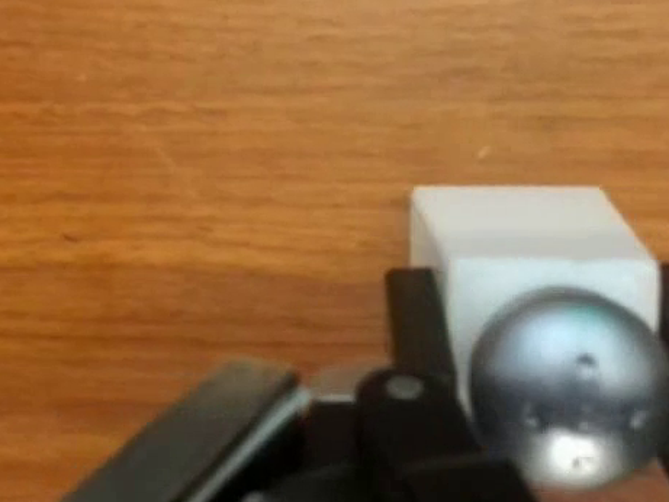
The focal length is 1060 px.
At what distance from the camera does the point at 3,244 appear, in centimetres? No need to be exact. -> 23 centimetres
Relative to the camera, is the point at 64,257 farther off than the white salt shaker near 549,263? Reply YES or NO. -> YES
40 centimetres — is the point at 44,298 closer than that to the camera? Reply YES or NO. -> YES
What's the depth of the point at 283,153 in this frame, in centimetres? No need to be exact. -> 21 centimetres
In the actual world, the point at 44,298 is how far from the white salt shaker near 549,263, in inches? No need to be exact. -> 5 inches
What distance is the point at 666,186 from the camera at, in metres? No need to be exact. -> 0.20 metres
